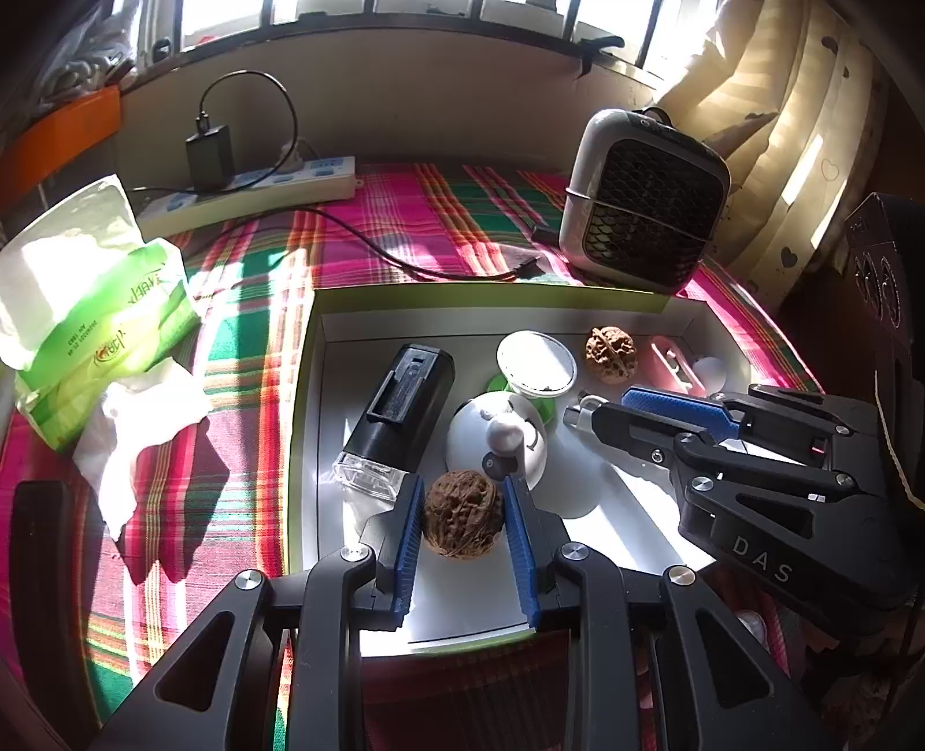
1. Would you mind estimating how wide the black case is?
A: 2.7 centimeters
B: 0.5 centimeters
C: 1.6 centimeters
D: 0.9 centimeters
A
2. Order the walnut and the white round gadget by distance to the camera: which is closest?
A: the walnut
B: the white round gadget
A
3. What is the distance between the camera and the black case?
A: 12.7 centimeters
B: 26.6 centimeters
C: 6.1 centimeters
A
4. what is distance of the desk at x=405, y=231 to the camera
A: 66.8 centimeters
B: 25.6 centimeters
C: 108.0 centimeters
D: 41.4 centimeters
B
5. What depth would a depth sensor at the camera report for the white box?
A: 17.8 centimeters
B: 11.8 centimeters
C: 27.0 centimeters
B
